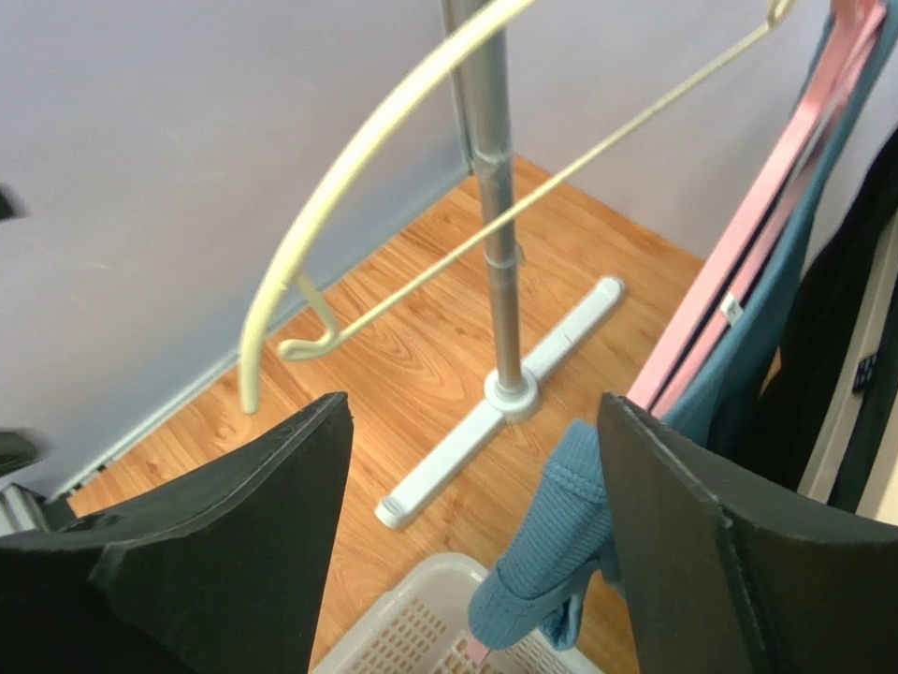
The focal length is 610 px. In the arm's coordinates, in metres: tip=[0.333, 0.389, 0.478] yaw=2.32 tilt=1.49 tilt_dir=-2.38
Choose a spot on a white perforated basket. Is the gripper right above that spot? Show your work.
White perforated basket: pixel (405, 639)
Going straight down, the gripper lands at: (527, 639)
Gap right in the image ≈ -0.099 m
Gap up in the image ≈ 0.003 m
Image right, in the arm's axes = (cos(yaw), sin(yaw)) = (cos(2.32), sin(2.32)) = (-0.681, 0.732)
Image up, in the arm's axes = (-sin(yaw), cos(yaw)) = (-0.732, -0.681)
Move = gap right × image right + gap up × image up = -0.099 × (-0.681, 0.732) + 0.003 × (-0.732, -0.681) = (0.065, -0.075) m
Goal = tip + move = (0.333, 0.389) + (0.065, -0.075) = (0.398, 0.314) m
Length of the move = √(0.065² + (-0.075)²) = 0.099 m
Lined up (within 0.02 m)? 0.099 ≥ 0.02, so no
